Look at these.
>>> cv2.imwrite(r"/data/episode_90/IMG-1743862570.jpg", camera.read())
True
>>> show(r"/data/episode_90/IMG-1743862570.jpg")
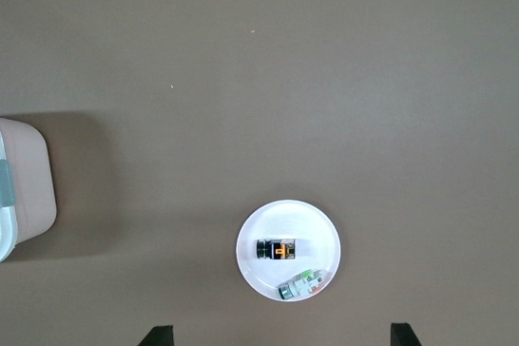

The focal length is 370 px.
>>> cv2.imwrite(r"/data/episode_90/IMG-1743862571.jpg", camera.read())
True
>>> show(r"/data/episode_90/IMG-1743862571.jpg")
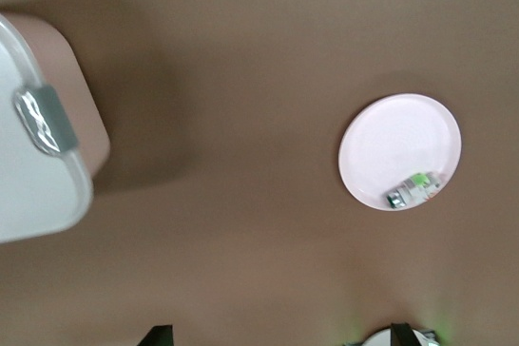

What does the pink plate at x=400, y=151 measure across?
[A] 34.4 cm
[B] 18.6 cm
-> B
